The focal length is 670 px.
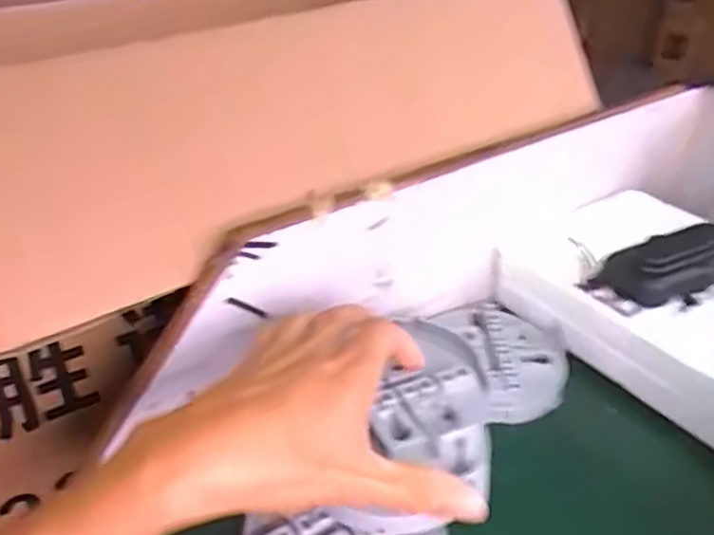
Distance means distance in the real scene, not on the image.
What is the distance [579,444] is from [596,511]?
4.5 centimetres

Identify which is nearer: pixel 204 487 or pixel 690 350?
pixel 204 487

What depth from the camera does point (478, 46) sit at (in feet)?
1.600

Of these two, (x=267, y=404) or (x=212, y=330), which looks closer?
(x=267, y=404)

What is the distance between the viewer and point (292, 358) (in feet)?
1.018

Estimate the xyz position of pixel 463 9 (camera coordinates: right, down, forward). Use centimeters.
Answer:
(7.3, -17.6, 46.1)

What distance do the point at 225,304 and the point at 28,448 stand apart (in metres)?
0.176

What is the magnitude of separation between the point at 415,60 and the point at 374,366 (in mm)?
230

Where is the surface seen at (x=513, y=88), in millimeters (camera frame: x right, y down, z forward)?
(126, -144, 547)

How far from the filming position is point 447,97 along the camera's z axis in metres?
0.496

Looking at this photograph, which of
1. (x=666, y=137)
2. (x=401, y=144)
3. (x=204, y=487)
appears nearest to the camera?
(x=204, y=487)

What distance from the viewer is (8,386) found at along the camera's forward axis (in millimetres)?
403

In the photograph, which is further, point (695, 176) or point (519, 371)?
point (695, 176)

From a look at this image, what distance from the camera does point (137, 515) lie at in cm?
24.5

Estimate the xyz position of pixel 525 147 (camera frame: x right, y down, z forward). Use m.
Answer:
(0.120, -0.086, 0.484)

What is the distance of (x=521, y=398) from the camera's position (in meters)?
0.433

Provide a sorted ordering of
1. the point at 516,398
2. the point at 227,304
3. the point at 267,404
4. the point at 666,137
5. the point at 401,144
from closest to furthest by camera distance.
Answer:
the point at 267,404 → the point at 227,304 → the point at 516,398 → the point at 401,144 → the point at 666,137

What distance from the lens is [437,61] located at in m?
0.463

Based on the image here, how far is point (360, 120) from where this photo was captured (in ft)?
1.531

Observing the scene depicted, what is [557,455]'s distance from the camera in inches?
17.39

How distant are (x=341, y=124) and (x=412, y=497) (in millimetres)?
268

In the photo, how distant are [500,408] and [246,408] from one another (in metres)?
0.209

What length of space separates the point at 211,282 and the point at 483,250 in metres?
0.223
